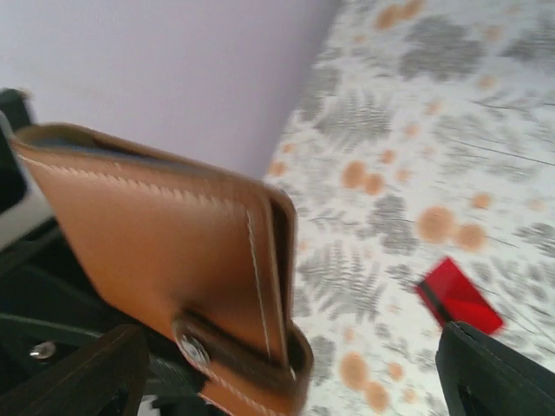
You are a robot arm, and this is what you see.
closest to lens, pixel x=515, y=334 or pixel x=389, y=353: pixel x=515, y=334
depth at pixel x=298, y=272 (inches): 21.7
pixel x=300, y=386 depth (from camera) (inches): 3.5
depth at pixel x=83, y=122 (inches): 22.1
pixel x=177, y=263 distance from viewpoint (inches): 3.5
